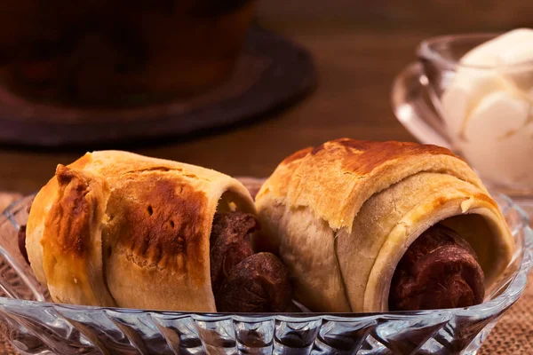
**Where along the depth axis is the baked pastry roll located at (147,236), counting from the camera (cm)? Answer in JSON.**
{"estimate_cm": 34.7}

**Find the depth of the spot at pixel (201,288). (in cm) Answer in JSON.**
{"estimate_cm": 34.0}

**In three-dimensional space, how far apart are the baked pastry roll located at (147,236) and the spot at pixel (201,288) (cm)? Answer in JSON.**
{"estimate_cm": 2.2}

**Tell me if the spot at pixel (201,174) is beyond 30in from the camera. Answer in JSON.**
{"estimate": false}

